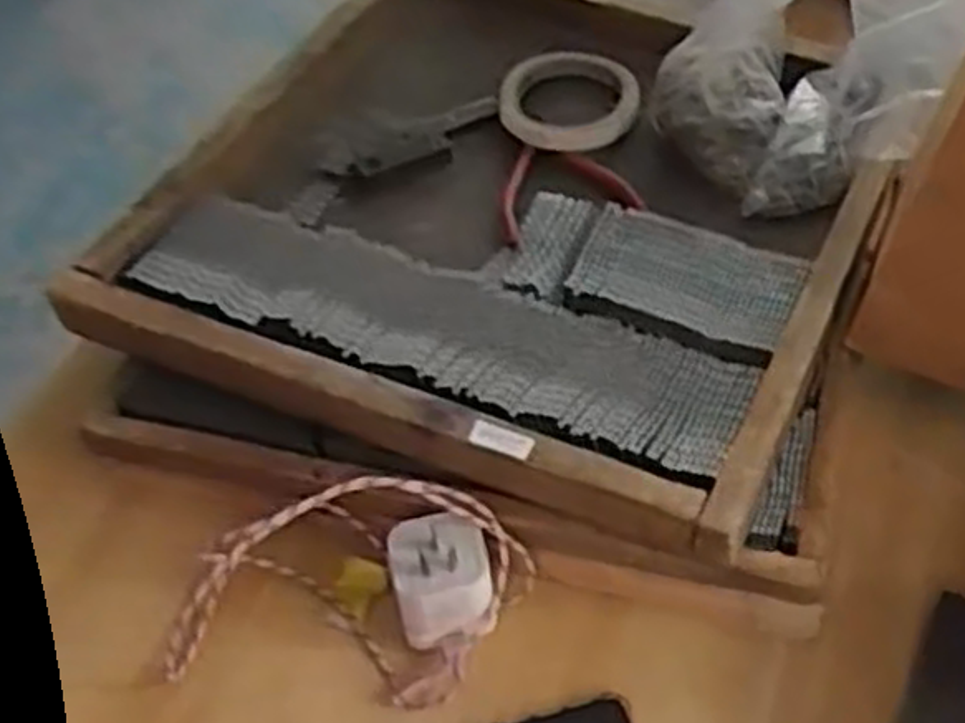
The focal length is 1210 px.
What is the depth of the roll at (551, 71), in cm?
81.0
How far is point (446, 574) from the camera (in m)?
0.59
